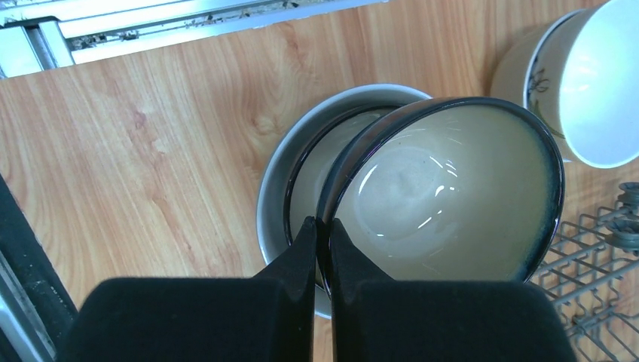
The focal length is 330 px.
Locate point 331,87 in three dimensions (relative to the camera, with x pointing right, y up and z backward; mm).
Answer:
(5, 76, -254)

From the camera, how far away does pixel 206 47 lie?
0.222 meters

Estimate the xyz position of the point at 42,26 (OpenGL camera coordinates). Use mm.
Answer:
(-183, 102, -208)

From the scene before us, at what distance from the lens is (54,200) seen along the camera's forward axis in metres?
0.212

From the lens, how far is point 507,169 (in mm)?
170

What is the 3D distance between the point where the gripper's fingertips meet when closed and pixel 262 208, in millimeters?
48

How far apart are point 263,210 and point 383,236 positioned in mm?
70

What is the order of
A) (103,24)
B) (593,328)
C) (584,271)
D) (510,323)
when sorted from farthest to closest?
(593,328) → (584,271) → (103,24) → (510,323)

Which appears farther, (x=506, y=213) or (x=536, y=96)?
(x=536, y=96)

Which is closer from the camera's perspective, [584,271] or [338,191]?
[338,191]

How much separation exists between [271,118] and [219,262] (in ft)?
0.390

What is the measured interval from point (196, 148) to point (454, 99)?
17.6 centimetres

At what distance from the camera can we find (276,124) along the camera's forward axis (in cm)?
24.7

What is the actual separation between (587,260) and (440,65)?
0.316 meters

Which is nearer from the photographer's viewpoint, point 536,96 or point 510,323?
point 510,323

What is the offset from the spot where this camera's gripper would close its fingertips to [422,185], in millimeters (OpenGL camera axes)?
(56, 18, -36)

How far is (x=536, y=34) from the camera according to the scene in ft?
0.812

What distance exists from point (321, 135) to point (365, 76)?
4.04 inches

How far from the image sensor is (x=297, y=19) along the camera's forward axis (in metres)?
0.237

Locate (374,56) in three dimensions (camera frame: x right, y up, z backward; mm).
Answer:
(39, 102, -260)

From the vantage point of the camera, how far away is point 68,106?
204 millimetres

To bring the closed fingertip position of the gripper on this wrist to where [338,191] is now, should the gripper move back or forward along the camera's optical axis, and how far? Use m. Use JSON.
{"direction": "back", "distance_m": 0.021}

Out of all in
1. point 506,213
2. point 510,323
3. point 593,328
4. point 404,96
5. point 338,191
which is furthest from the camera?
point 593,328

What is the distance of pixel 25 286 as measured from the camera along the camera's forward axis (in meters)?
0.223

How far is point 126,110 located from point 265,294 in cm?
22.5

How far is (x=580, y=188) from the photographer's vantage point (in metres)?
0.366

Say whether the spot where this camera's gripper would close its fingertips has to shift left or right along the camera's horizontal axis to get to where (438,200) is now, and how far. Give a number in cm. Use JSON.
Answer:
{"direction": "right", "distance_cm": 6.6}
